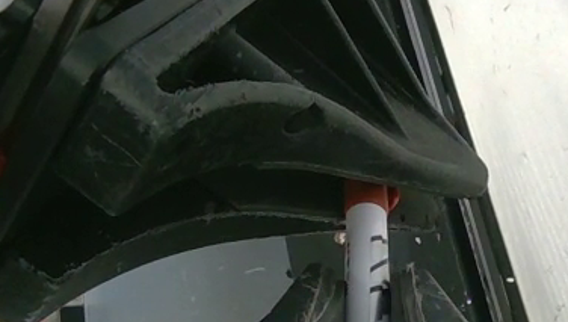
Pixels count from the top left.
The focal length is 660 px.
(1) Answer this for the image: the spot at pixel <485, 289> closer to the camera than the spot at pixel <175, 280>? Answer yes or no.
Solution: Yes.
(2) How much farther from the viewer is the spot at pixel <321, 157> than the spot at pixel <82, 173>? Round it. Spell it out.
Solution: Four centimetres.
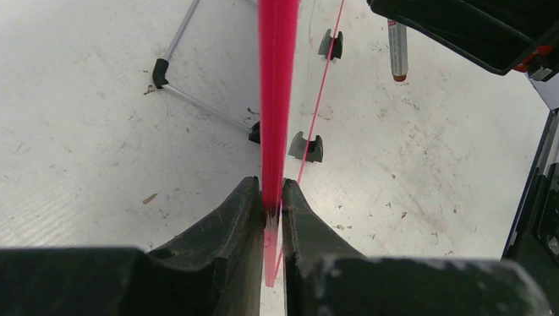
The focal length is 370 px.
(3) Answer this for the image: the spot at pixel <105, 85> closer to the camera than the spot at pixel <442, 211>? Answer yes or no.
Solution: Yes.
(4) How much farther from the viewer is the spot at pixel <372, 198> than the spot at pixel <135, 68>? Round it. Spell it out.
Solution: Ten centimetres.
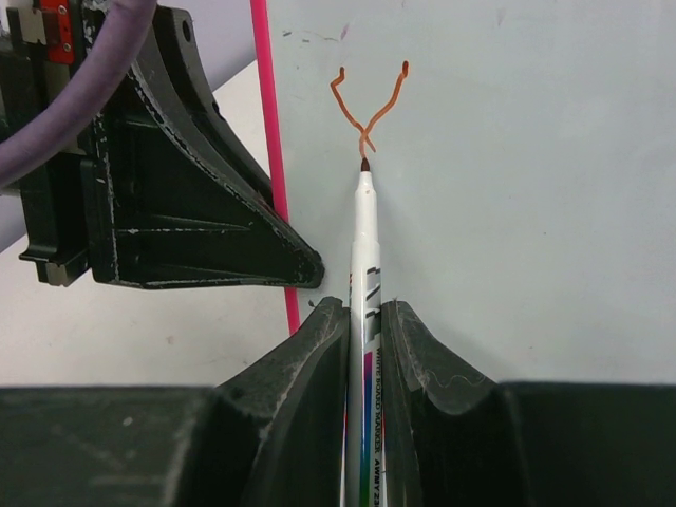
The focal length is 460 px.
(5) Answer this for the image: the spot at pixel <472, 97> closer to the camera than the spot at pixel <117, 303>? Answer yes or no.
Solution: Yes.
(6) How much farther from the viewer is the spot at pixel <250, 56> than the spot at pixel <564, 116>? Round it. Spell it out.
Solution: Forty-six centimetres.
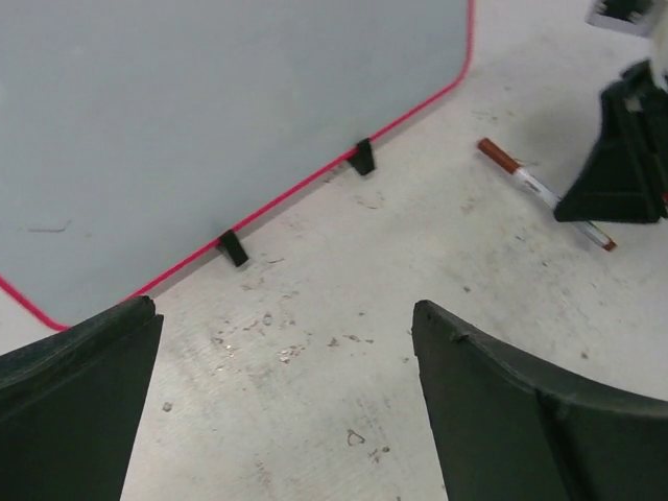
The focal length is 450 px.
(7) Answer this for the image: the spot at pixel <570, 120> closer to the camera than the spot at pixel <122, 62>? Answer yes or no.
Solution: No.
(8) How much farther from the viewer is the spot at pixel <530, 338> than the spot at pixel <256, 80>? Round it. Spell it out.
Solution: Nine centimetres.
